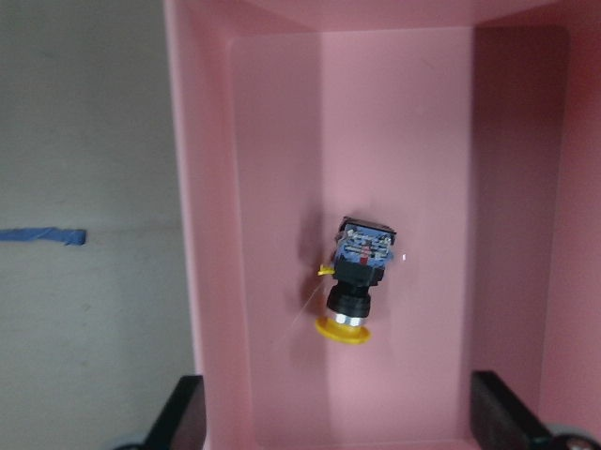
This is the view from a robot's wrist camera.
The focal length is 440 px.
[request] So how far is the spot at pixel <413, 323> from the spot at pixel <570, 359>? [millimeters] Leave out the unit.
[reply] 106
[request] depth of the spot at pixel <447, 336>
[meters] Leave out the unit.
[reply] 0.318
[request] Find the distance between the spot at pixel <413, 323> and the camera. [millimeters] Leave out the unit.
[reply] 316
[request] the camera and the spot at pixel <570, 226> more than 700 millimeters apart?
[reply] no
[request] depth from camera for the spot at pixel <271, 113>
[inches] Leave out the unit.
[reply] 11.2
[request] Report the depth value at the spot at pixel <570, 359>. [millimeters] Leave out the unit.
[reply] 296
